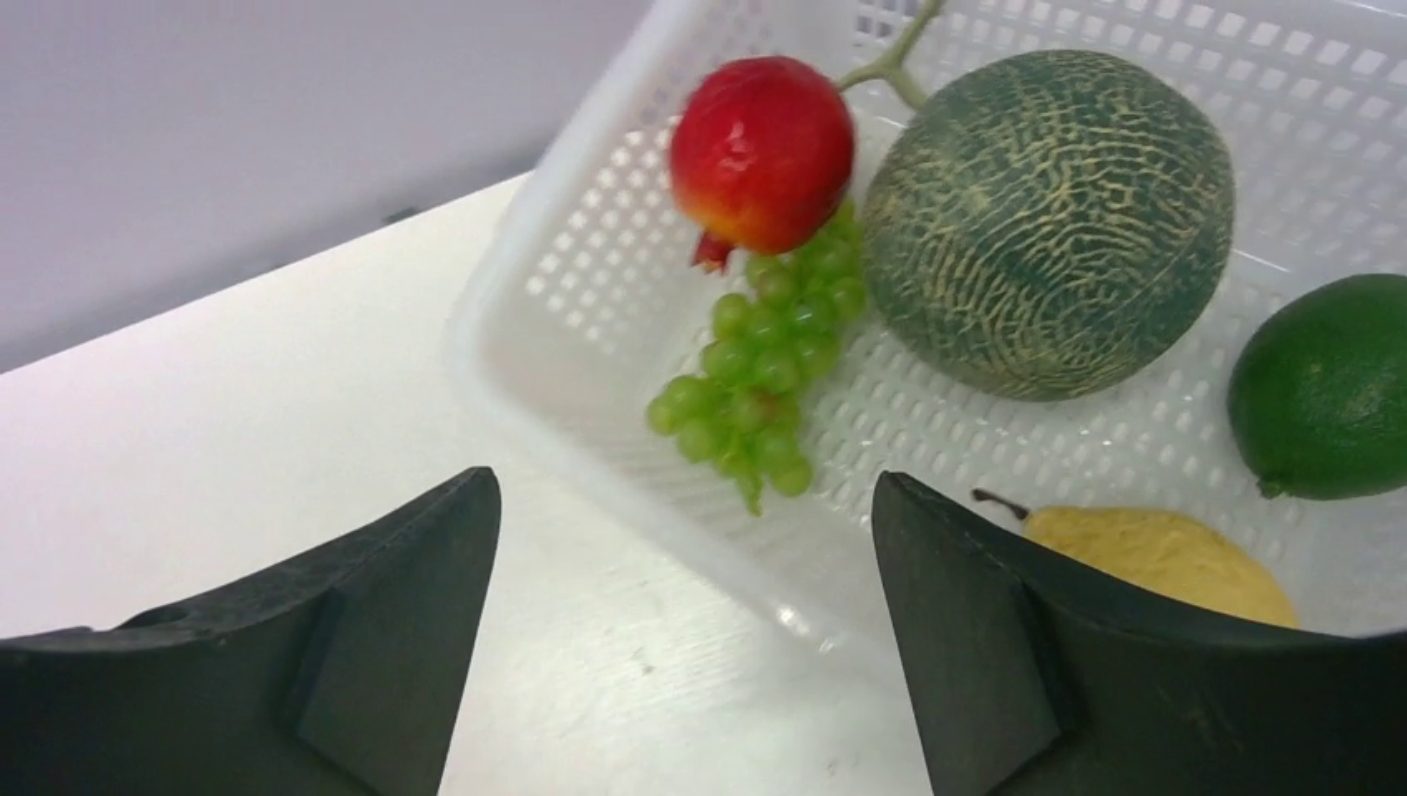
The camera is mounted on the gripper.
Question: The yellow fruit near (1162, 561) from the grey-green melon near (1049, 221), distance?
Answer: 11.3cm

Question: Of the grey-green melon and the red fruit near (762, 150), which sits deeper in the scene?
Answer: the red fruit

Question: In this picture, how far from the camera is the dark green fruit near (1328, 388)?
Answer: 23.0cm

